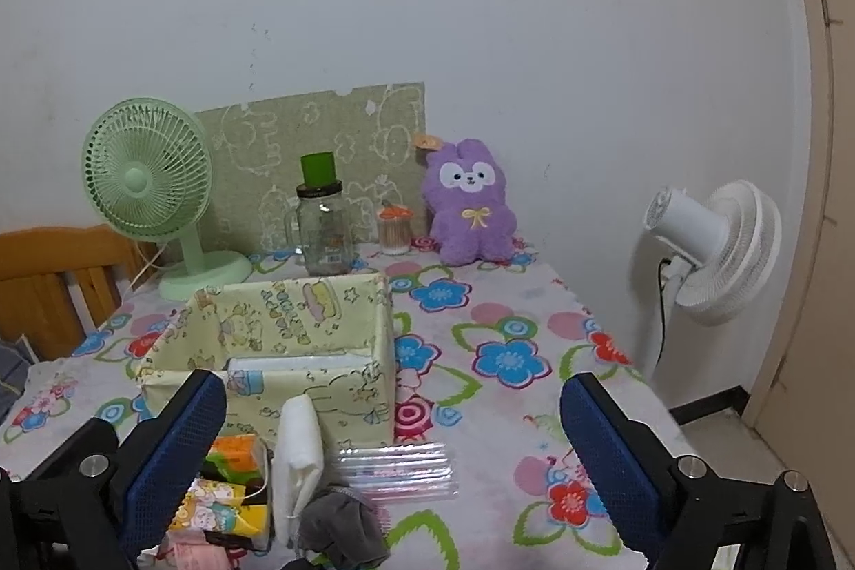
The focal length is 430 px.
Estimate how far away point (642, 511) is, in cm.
6.2
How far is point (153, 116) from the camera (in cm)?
48.1
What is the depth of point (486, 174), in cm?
65.8
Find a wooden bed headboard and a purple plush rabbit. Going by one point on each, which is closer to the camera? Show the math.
Wooden bed headboard: pixel (34, 278), depth: about 74.5 cm
Purple plush rabbit: pixel (474, 225), depth: about 62.8 cm
Comparison: 62.8 < 74.5
Closer to the camera: purple plush rabbit
